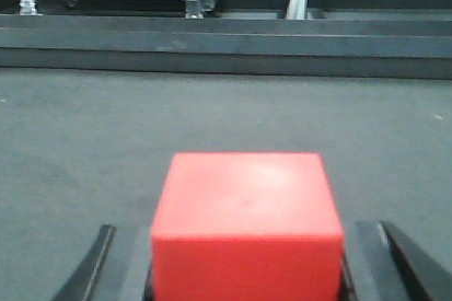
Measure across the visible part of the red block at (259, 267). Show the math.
True size ~ 3.4 cm
Edges: (152, 267), (340, 267)
Size in the image = 340 - 152 = 188 px
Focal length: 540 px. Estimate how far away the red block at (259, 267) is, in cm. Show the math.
Distance = focal length * true size / size in the image = 540 * 3.4 / 188 = 9.8 cm
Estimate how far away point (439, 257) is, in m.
0.52
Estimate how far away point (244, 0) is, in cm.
185.1
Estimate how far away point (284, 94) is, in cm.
91.7
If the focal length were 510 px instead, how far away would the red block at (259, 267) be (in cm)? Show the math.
Distance = focal length * true size / size in the image = 510 * 3.4 / 188 = 9.2 cm
